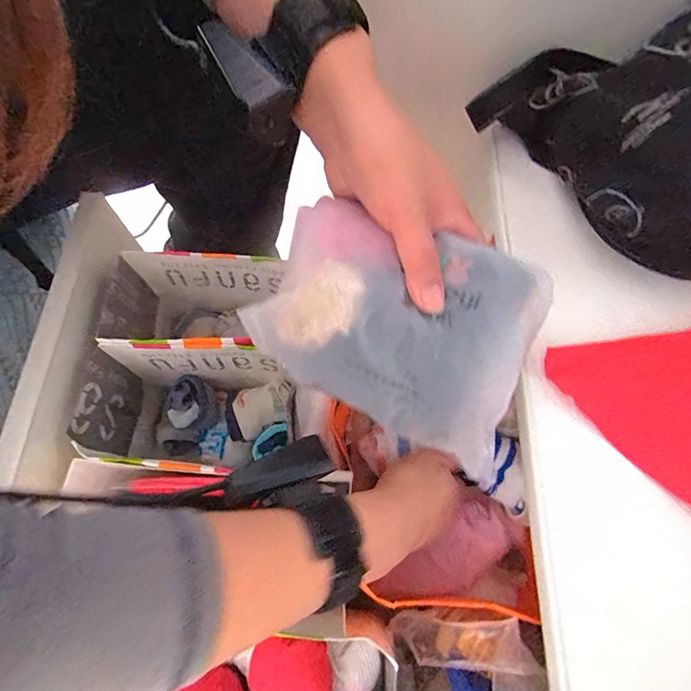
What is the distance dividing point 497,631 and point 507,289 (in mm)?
251

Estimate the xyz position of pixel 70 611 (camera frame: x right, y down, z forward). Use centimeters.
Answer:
(-10.5, 10.2, 15.9)

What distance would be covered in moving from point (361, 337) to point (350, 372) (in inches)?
0.84

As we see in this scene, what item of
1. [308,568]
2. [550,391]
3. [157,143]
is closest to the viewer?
[308,568]

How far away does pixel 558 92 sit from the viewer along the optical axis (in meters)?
0.337

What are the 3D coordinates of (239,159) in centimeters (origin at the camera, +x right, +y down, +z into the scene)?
(-11.3, -20.0, 44.6)

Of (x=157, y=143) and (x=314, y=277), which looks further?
(x=157, y=143)

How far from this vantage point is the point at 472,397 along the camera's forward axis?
0.805ft

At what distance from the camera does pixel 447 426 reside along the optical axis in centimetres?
25.0

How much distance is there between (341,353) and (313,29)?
174mm

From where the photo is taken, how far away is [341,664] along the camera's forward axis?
34.4 centimetres

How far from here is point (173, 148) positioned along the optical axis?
1.375ft

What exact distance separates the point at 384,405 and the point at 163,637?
151 millimetres

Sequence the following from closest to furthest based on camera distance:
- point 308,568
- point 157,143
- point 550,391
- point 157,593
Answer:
point 157,593
point 308,568
point 550,391
point 157,143

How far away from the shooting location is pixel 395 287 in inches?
9.51

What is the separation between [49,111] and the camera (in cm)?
15.8

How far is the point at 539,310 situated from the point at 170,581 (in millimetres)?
248

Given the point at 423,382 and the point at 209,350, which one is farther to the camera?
the point at 209,350

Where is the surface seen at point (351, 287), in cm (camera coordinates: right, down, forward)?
(0.4, -3.2, 22.9)

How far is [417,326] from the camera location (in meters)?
0.243

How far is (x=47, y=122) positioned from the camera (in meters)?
0.160

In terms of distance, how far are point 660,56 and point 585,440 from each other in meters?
0.277

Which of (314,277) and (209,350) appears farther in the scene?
(209,350)
